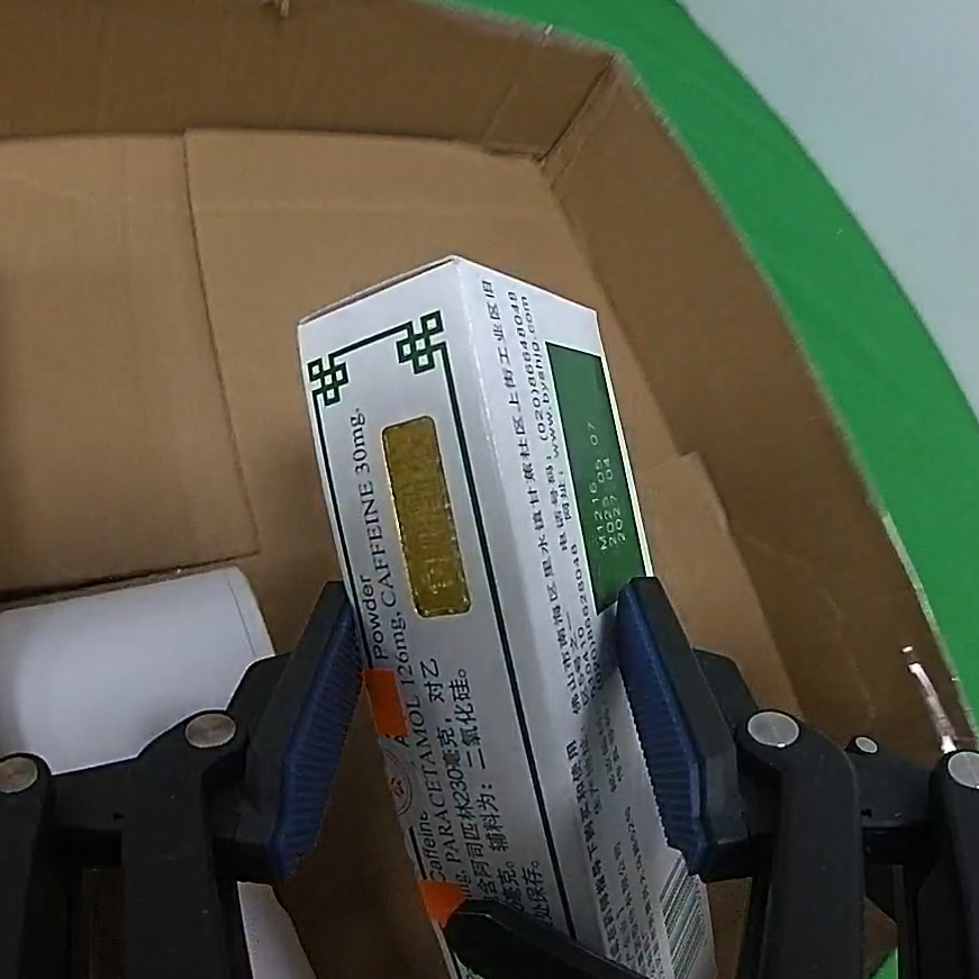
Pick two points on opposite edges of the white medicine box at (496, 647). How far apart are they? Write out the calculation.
Actual span ≈ 4.2 cm
Edges: (367, 676), (612, 622)
Span in the image = √((612 - 367)² + (676 - 622)²) = 251 px
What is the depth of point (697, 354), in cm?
25.9
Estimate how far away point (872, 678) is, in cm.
20.5
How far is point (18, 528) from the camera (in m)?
0.146
